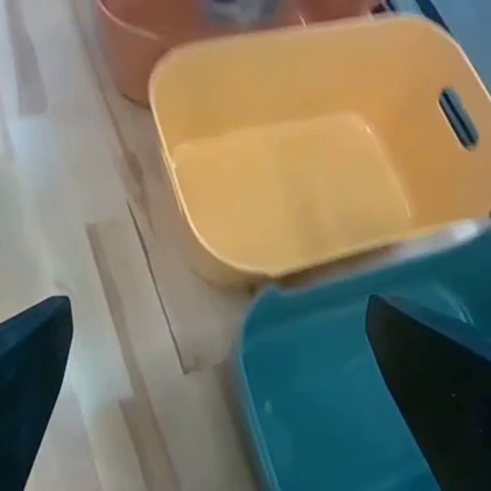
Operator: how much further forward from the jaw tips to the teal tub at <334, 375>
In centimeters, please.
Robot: 22.2
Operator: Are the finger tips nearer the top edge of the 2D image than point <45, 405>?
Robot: yes
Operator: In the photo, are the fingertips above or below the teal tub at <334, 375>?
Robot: above
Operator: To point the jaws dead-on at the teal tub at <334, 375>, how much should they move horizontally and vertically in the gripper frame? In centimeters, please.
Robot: right 11.4, then down 18.4
